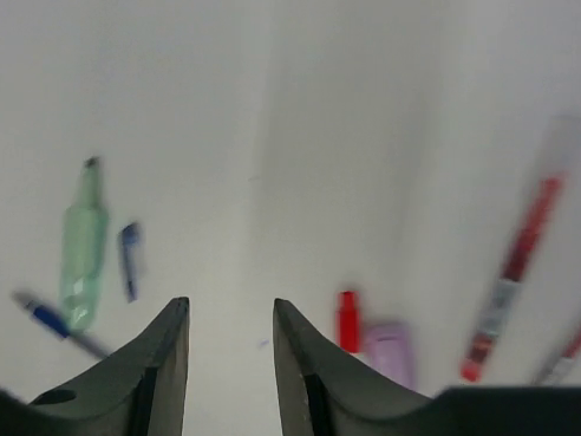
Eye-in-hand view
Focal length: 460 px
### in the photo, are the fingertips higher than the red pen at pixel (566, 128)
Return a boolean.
False

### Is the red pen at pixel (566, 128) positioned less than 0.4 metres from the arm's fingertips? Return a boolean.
True

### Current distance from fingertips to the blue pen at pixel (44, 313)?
Approximately 21.9 centimetres

